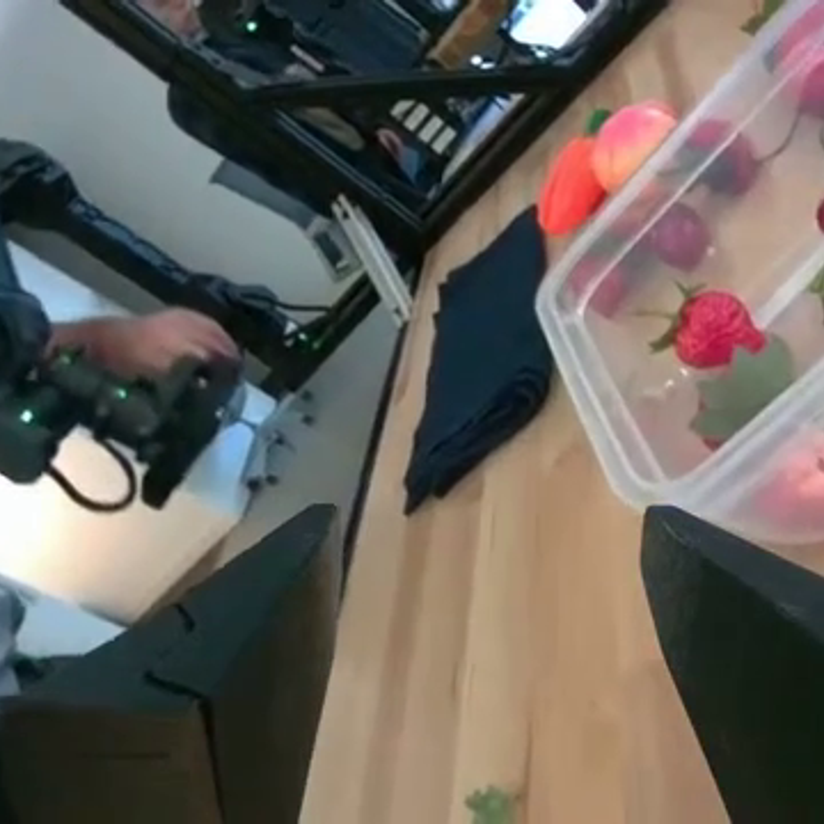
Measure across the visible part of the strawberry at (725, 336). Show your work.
True size ≈ 3.2 cm
Opposite edges: (679, 316), (758, 351)
Apparent size = √((758 − 679)² + (351 − 316)²) = 86 px
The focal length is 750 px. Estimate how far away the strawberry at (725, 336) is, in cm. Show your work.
Depth = focal length × true size / apparent size = 750 × 3.2 / 86 = 27.9 cm
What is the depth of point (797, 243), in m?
0.312
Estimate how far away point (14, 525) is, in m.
3.940
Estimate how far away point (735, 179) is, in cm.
30.9
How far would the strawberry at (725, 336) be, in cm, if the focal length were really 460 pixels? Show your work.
Depth = focal length × true size / apparent size = 460 × 3.2 / 86 = 17.1 cm
